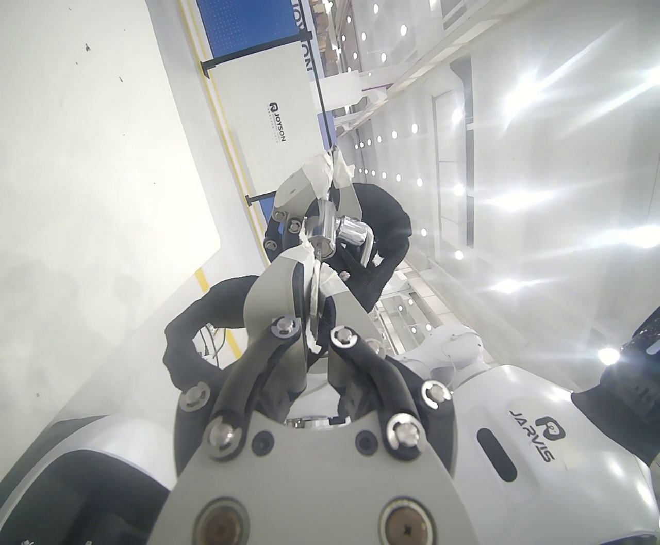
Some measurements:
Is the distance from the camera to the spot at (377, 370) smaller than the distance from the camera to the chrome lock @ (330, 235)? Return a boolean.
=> True
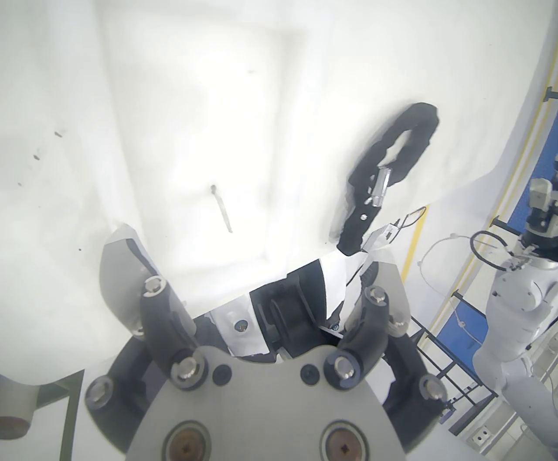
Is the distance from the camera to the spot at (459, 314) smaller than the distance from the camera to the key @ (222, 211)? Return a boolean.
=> False
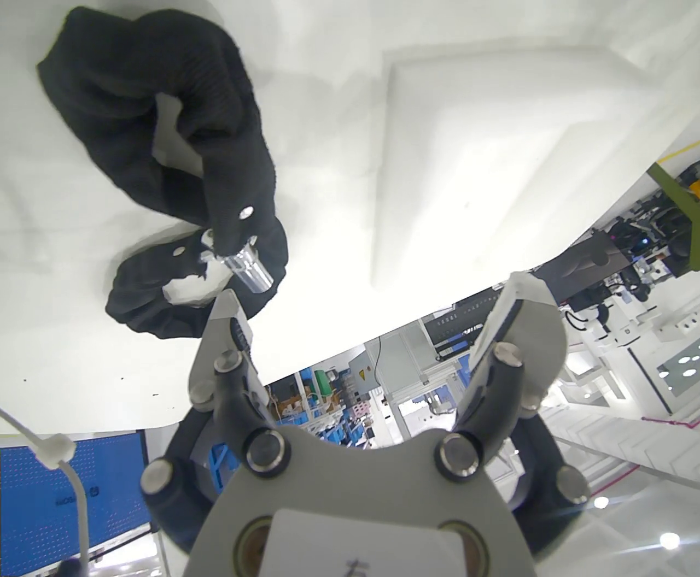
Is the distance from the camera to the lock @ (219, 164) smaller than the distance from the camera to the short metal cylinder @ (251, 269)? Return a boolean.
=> True
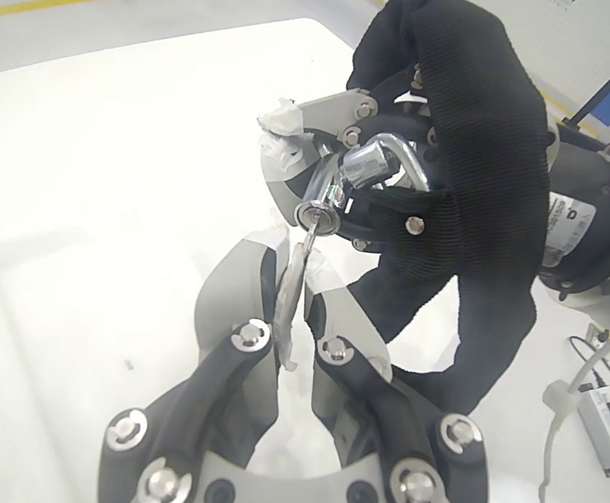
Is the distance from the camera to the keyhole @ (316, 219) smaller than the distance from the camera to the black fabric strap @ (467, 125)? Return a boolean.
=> False
